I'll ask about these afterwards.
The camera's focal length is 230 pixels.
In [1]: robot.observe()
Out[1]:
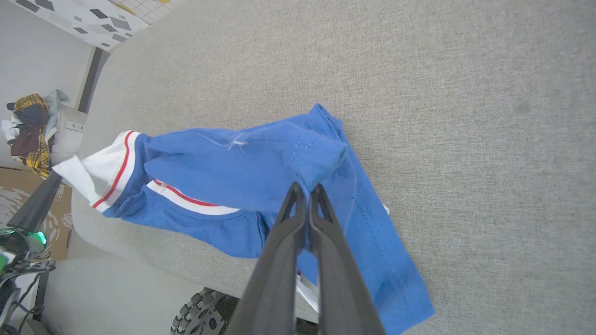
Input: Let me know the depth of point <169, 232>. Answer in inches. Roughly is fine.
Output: 13
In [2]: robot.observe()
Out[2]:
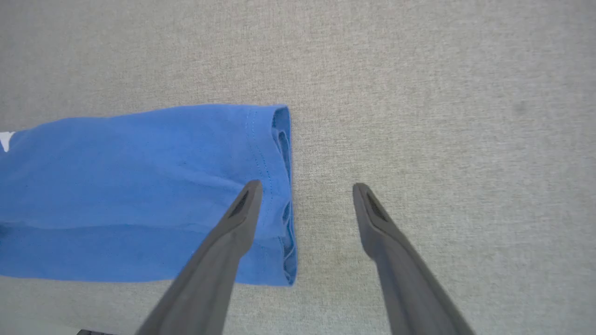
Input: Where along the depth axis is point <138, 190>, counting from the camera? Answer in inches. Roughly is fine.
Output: 7
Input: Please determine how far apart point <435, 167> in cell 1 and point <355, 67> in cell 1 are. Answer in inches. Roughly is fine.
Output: 4
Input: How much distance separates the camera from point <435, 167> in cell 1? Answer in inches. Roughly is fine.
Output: 7
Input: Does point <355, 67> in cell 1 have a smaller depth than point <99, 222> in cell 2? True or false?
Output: False
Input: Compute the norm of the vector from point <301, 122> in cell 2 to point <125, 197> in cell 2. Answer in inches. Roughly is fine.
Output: 6
